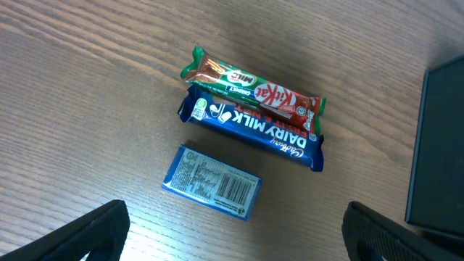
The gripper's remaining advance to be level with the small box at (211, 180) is 8.7 centimeters.
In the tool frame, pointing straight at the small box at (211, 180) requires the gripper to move down.
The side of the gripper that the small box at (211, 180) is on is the left.
